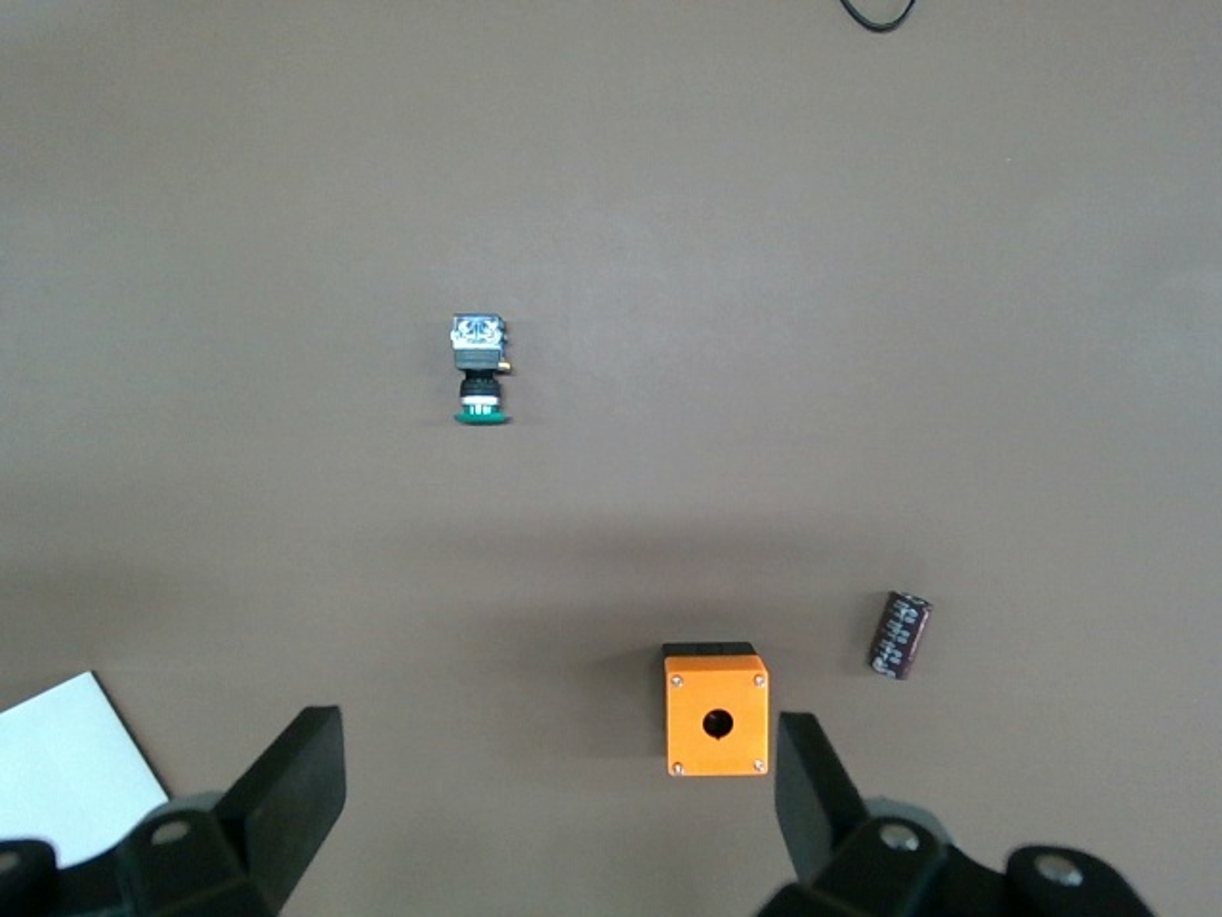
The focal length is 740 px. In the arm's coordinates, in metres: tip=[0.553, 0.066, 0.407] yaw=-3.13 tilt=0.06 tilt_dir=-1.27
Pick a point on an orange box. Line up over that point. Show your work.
Orange box: pixel (715, 679)
Where the gripper would land: (606, 507)
Offset right in the image ≈ 0.076 m
Offset up in the image ≈ -0.117 m
Image right, in the arm's axes = (cos(yaw), sin(yaw)) = (cos(-3.13), sin(-3.13)) = (-1.000, -0.012)
Image up, in the arm's axes = (-sin(yaw), cos(yaw)) = (0.012, -1.000)
Move = offset right × image right + offset up × image up = 0.076 × (-1.000, -0.012) + (-0.117) × (0.012, -1.000) = (-0.077, 0.116) m
Goal = tip + move = (0.553, 0.066) + (-0.077, 0.116) = (0.476, 0.182) m
Length of the move = √((-0.077)² + 0.116²) = 0.139 m
Lined up already (within 0.02 m)? 0.139 ≥ 0.02, so no
